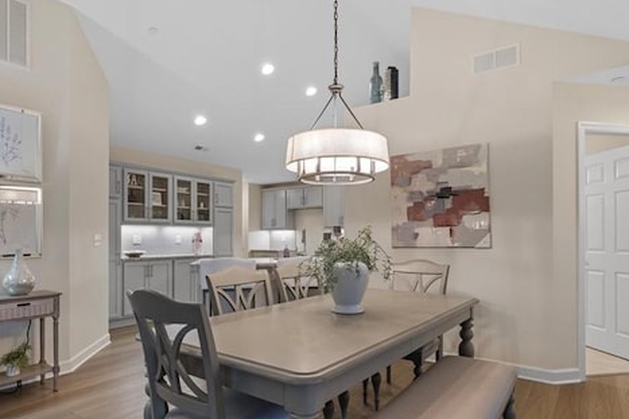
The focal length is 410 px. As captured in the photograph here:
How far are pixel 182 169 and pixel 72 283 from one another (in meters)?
3.68

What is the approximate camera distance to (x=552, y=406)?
2.73m

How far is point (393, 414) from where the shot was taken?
62.2 inches

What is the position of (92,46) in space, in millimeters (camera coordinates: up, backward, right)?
(1594, -4145, -2188)

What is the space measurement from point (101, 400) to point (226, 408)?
181cm

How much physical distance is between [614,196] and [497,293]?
5.26ft

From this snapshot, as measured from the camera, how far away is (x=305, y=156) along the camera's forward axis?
216 cm

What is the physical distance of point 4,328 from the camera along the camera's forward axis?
311 cm

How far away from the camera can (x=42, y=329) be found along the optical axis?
3.13 metres

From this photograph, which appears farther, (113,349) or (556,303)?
(113,349)

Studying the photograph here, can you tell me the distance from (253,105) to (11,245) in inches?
140

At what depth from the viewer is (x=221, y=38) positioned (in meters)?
4.50

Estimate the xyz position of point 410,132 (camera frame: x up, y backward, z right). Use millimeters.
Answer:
(707, -3894, 892)

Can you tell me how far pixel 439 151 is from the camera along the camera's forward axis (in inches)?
146

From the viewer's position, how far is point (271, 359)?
140 centimetres

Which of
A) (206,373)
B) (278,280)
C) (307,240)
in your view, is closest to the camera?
(206,373)

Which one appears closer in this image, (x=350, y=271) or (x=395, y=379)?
(x=350, y=271)

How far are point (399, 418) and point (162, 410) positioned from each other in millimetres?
948

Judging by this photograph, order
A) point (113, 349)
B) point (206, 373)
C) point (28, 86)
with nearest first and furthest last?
point (206, 373), point (28, 86), point (113, 349)

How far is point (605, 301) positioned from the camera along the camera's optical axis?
155 inches

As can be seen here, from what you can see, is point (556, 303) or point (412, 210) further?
point (412, 210)

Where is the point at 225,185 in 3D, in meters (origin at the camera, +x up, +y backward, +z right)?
(0.43, -7.62, -1.64)

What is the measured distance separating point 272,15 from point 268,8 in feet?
0.38
